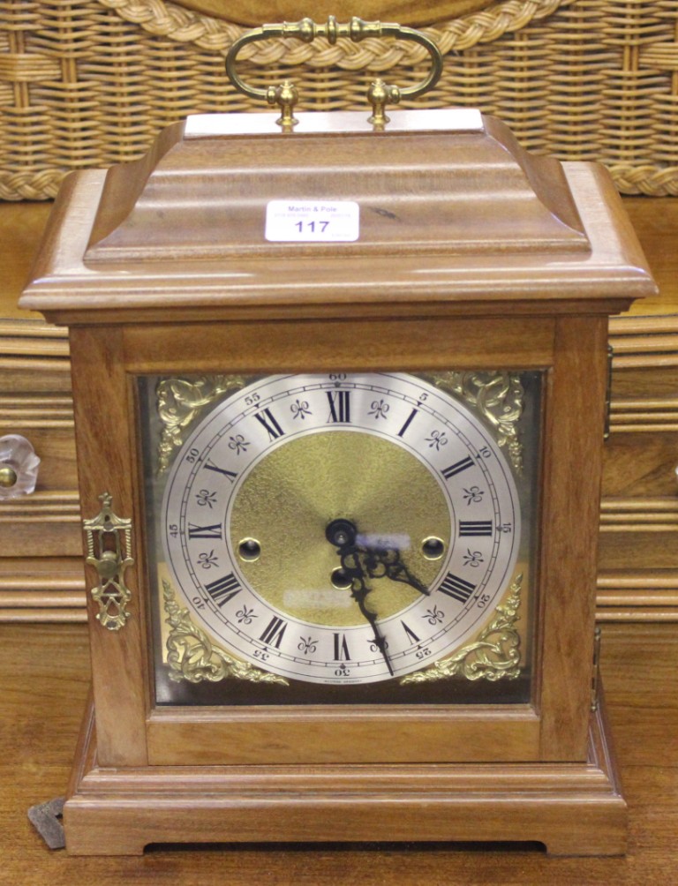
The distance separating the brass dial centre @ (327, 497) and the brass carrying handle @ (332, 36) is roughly 21.1 cm.
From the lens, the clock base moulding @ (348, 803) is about 101.1 cm away.
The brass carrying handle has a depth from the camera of 96.1 cm.
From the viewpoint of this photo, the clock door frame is 94.2 cm away.
